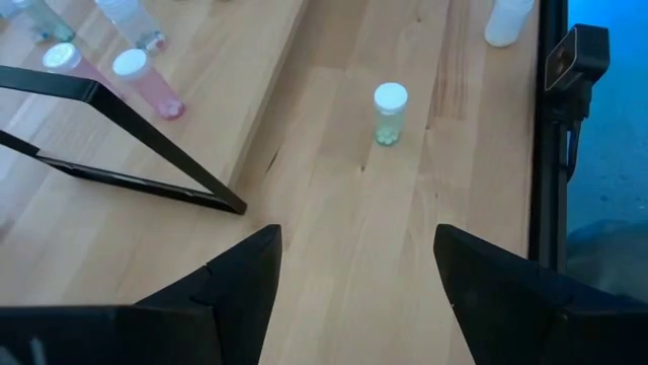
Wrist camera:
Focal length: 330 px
### If a push sent the white-topped bottle at pixel (390,95) sliding toward the white bottle at pixel (500,40), which direction would it head from the camera's viewpoint, right or left?
right

### Is it wrong to say that the white bottle at pixel (500,40) sits left of the white-topped bottle at pixel (390,95) from the camera's point of view?
yes

